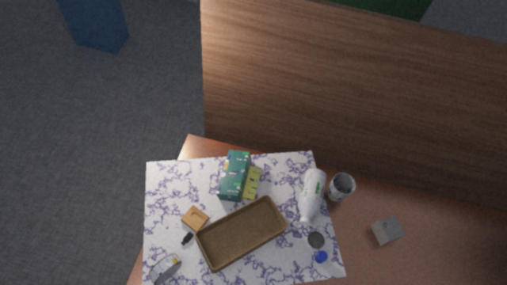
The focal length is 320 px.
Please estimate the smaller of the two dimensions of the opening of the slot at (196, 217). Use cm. 2 cm
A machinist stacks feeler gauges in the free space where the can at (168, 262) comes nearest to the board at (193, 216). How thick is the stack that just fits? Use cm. 9 cm
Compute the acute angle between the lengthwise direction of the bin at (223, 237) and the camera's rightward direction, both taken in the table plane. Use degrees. 31°
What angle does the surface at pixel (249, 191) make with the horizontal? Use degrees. 0°
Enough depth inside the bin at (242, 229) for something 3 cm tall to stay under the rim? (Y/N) Y
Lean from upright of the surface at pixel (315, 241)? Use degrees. 89°
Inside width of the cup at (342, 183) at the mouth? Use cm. 7 cm
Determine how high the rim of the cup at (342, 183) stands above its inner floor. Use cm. 8 cm
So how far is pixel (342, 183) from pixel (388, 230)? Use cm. 19 cm
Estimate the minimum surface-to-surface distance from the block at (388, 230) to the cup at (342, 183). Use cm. 11 cm
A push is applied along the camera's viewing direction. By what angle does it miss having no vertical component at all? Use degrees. 57°
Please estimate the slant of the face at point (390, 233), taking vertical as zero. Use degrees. 89°
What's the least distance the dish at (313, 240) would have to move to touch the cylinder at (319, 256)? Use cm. 1 cm
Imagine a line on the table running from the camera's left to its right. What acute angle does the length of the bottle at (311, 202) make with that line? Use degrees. 72°
